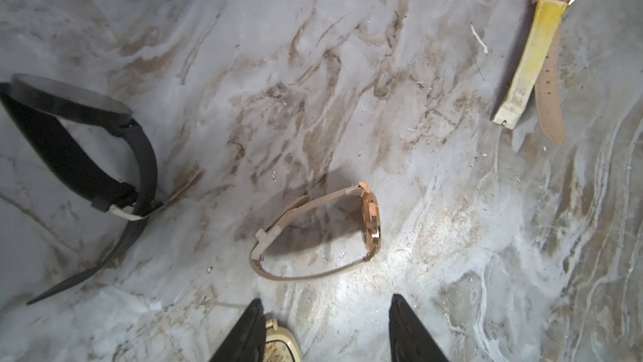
Viewed from the camera, which direction does the slim black watch located at <69, 104> move if it trades places with the rose-gold watch located at <371, 222>: left or right?
right
Viewed from the camera, which direction does the slim black watch located at <69, 104> move if it trades places with the rose-gold watch located at <371, 222>: right or left?
right
Compared with the slim black watch located at <69, 104>, does the rose-gold watch located at <371, 222> have more room between it and the photo's bottom edge?
no
